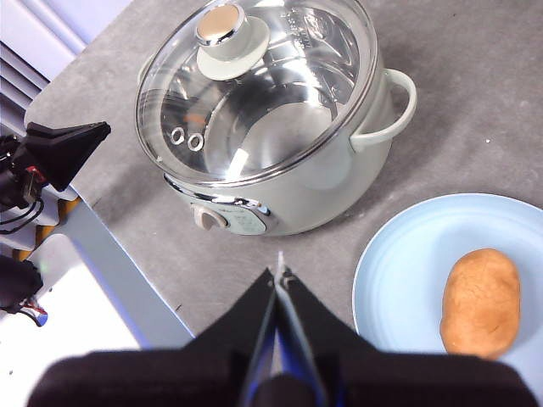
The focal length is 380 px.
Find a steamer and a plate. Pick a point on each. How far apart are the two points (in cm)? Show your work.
Steamer: at (339, 170), depth ≈ 33.2 cm
Plate: at (408, 254), depth ≈ 36.2 cm
Offset in the image plane ≈ 10.4 cm
Depth offset = 36.2 - 33.2 = 3.0 cm
Straight-line distance = √(offset in the image plane² + depth offset²) = √(10.4² + 3.0²) = 10.8 cm
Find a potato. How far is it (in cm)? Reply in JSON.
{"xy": [480, 303], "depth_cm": 28.1}
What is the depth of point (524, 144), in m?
0.376
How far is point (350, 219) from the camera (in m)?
0.405
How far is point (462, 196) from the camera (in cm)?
35.1
